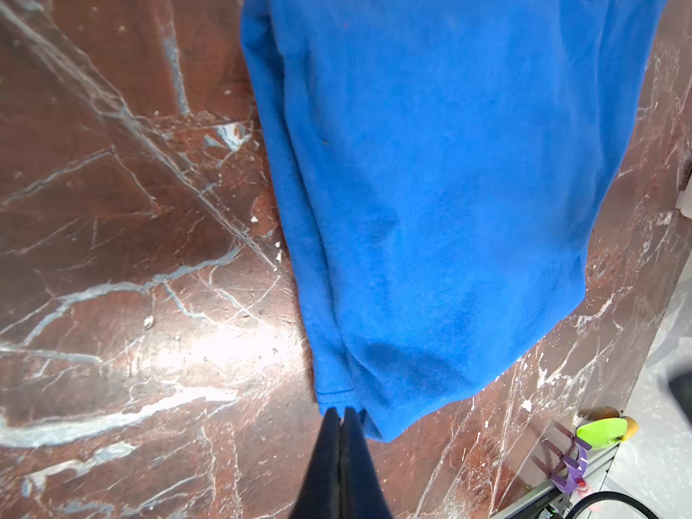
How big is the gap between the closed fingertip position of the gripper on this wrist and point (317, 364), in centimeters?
6.2

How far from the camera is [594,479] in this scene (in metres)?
0.57

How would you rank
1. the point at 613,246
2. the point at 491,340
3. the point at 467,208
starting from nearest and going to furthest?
1. the point at 467,208
2. the point at 491,340
3. the point at 613,246

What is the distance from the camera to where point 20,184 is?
0.296 ft

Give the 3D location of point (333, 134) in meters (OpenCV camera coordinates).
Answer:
(-0.005, -0.041, 0.103)

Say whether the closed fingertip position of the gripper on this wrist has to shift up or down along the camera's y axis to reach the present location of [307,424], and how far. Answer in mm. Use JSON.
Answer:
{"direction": "down", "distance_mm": 43}

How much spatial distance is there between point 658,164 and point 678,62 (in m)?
0.10

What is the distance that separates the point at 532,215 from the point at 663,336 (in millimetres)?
619

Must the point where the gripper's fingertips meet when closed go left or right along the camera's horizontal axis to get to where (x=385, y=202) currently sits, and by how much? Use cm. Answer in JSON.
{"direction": "right", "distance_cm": 1.9}

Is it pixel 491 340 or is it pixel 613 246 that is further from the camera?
pixel 613 246

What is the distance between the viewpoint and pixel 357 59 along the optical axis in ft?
0.32

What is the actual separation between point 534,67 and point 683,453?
0.77 metres

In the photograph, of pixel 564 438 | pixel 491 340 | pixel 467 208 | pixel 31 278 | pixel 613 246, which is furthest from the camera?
pixel 564 438

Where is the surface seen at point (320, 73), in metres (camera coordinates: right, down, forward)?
(-0.008, -0.055, 0.091)

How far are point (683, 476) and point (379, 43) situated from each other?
852mm

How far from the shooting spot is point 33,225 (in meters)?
0.09

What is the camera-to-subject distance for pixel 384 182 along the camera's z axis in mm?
121

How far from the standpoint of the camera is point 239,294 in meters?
0.14

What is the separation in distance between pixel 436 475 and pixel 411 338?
0.616ft

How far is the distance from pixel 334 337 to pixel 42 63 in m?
0.14

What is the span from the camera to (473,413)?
0.901 feet

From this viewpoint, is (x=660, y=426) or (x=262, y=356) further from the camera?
(x=660, y=426)

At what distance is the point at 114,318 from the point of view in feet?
0.37

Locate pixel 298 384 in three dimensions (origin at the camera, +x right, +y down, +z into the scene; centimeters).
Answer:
(-2.7, 6.6, 16.5)

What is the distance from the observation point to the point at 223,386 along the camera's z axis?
5.62 inches

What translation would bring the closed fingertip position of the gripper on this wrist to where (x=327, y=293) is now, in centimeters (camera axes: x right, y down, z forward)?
(-0.6, -3.5, 4.5)
